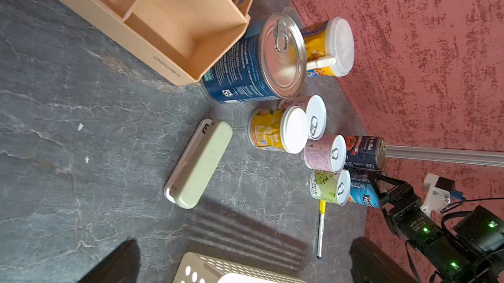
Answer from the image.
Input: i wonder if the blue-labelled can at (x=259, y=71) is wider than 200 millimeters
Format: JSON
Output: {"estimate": false}
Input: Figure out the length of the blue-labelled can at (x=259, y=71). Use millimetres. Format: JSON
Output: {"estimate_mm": 123}
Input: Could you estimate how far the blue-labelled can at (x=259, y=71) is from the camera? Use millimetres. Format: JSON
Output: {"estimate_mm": 219}
